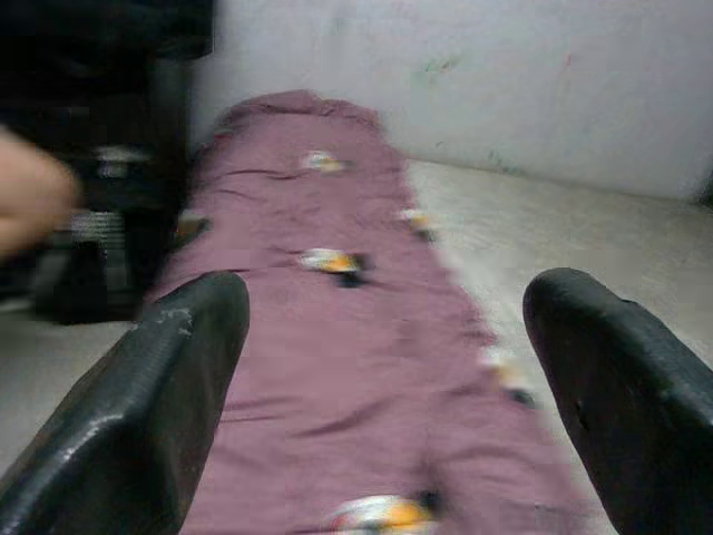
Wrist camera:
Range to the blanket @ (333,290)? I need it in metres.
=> The depth is 0.758 m.
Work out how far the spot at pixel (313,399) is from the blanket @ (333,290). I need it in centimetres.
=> I'd say 24.4 cm.
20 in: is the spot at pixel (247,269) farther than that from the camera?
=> yes
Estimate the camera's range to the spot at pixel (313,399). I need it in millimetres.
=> 546 mm.
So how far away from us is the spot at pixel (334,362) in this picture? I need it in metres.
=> Approximately 0.612 m.
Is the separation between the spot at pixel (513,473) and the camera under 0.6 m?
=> yes
